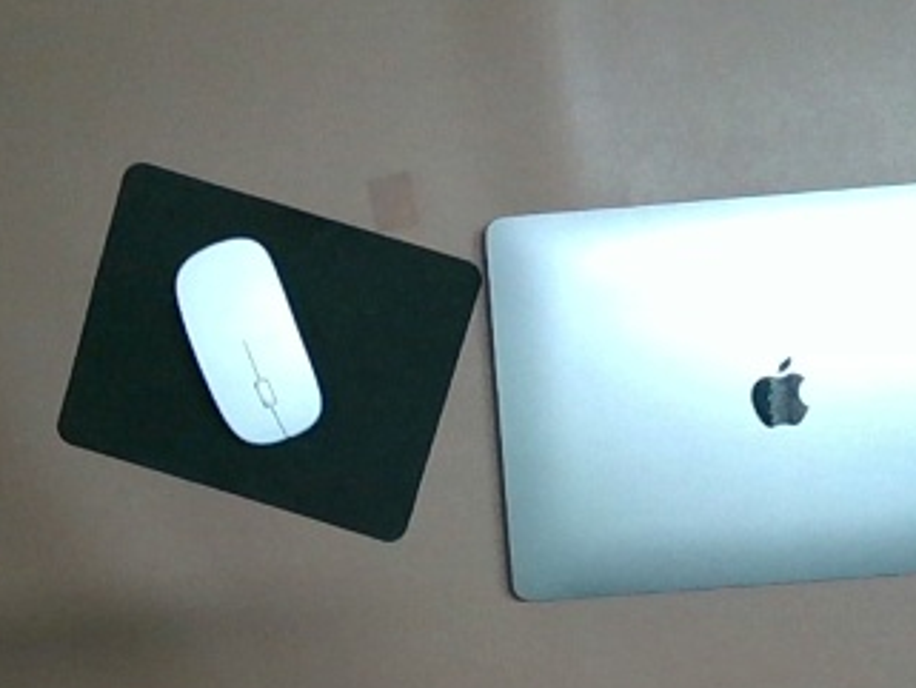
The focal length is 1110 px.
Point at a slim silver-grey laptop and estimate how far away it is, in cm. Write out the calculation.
Location: (786, 386)
Endpoints: (766, 197), (796, 581)
Apparent span = √((796 - 766)² + (581 - 197)²) = 385 px
Actual span ≈ 21.0 cm
Depth = focal length × actual span / apparent span = 1110 × 21.0 / 385 = 60.5 cm
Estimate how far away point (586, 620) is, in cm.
62.8
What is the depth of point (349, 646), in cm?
63.6
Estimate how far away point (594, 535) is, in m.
0.616
